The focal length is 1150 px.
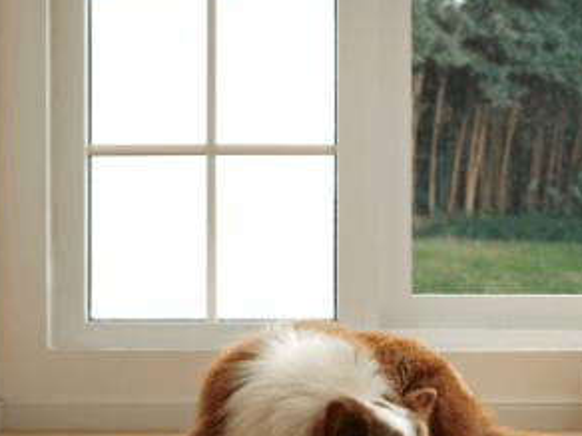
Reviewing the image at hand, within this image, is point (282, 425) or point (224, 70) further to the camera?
point (224, 70)

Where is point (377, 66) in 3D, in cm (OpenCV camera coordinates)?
(23, -40, 308)

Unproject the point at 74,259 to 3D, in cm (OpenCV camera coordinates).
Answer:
(-58, 11, 306)

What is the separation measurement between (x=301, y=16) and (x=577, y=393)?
123cm

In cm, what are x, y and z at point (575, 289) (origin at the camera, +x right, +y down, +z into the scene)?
(82, 21, 334)

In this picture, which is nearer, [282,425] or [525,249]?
[282,425]

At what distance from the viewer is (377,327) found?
121 inches

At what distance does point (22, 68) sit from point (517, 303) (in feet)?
4.80

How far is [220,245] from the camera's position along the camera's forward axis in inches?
122

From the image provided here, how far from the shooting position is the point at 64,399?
2952 mm

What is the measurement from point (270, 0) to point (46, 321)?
1.04 m

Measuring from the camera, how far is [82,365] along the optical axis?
295 centimetres

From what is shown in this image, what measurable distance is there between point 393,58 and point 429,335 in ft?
2.47

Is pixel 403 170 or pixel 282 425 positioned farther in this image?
pixel 403 170

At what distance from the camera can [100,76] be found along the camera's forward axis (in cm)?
313

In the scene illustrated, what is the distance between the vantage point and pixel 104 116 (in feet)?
10.3

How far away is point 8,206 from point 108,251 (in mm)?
300

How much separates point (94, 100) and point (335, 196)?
71 centimetres

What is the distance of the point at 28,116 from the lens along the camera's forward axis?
2.98 metres

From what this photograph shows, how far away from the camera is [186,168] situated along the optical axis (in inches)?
122

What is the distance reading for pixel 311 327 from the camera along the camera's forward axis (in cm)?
243
